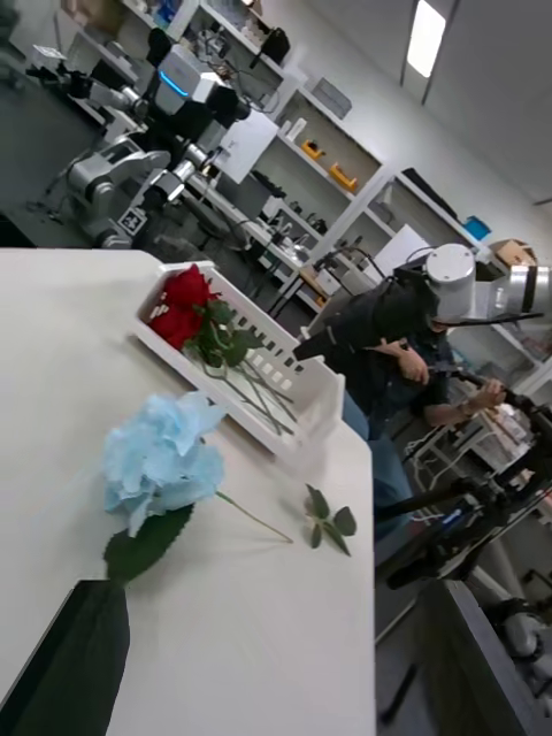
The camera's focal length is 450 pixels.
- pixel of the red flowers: column 184, row 309
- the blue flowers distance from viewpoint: 39 cm.
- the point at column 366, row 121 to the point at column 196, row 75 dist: 398 cm.
